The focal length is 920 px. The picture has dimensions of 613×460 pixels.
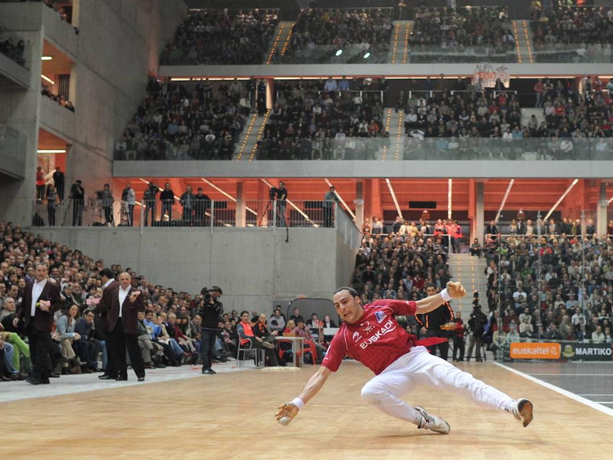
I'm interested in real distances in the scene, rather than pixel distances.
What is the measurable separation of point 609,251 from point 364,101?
18652mm

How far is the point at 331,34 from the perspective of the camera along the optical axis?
47.1 metres

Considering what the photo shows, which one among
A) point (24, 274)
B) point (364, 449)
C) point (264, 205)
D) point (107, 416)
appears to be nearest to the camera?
point (364, 449)

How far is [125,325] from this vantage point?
14143mm

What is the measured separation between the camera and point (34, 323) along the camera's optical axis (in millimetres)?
12634

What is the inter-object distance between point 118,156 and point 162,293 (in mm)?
15515

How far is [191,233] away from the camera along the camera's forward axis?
3061 cm

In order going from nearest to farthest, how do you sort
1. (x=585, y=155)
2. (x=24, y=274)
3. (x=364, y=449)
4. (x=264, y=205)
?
(x=364, y=449) < (x=24, y=274) < (x=264, y=205) < (x=585, y=155)

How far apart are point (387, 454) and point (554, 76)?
4099 centimetres

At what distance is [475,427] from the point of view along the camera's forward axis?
8151mm

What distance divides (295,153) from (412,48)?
10.4 metres

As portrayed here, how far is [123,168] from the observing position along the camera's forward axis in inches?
1558

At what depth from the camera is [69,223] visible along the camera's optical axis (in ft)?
104

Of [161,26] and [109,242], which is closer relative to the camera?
[109,242]

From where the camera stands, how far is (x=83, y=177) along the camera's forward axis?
36295 mm

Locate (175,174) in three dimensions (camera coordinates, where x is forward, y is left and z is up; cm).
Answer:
(3941, 564, 241)

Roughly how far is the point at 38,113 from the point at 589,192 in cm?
2381

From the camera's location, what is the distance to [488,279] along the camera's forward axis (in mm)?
28755

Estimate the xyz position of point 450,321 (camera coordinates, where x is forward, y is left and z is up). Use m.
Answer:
(20.84, -3.27, -2.08)

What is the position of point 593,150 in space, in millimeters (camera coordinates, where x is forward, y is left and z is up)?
(37952, -11816, 3262)

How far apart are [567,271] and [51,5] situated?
20297 millimetres

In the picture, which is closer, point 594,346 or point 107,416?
point 107,416

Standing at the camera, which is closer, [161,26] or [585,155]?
[585,155]
